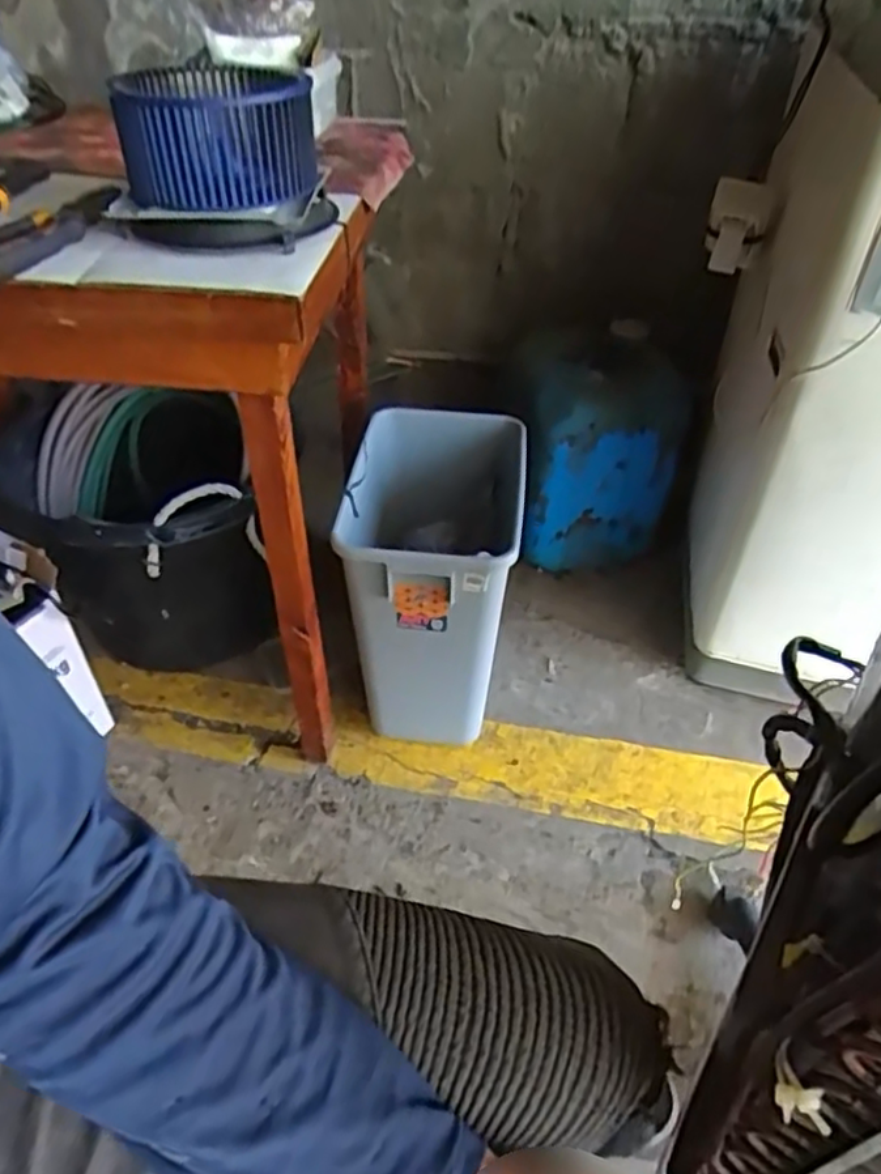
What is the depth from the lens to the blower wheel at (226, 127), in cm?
70.8
